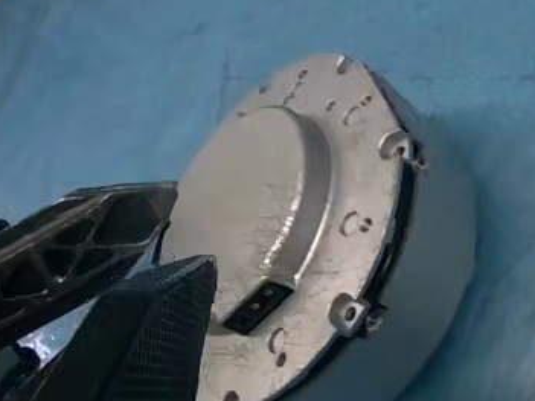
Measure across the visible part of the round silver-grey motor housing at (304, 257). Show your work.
Actual size ≈ 8.2 cm
Edges: (190, 168), (429, 355)
Apparent size = √((429 - 190)² + (355 - 168)²) = 303 px
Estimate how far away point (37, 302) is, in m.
0.159
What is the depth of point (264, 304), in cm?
13.7
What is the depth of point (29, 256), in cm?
15.5
